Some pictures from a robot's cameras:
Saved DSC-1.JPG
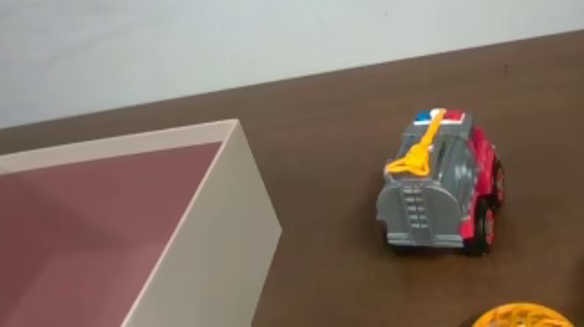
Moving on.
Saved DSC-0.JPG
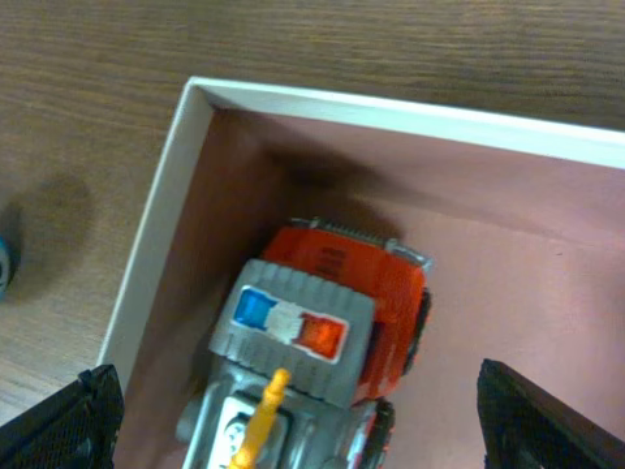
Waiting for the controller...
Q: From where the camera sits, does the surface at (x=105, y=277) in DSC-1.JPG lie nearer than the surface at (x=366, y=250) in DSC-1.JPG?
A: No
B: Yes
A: A
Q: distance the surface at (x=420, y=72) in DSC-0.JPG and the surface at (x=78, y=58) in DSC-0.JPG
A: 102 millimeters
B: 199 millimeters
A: B
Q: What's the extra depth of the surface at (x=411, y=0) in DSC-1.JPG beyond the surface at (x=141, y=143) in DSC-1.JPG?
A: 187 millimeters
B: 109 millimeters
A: A
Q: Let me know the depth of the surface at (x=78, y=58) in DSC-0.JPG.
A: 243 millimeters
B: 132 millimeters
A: A
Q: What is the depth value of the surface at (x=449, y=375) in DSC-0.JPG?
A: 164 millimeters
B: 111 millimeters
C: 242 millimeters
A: A
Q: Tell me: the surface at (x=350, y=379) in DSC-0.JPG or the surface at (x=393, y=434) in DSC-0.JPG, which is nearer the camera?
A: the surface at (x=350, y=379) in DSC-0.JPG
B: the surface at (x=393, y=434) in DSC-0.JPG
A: A
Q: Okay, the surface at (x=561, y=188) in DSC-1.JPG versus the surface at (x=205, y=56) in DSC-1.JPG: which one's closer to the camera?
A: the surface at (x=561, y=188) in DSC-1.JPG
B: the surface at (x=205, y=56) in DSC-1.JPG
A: A
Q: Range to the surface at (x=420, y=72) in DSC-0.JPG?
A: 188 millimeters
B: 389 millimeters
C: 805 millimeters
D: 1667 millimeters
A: A
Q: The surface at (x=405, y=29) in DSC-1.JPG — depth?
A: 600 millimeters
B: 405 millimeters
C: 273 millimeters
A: A
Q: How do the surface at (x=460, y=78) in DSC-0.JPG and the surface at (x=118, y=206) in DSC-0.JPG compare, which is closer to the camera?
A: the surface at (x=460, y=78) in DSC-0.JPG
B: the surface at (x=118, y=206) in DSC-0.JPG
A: A
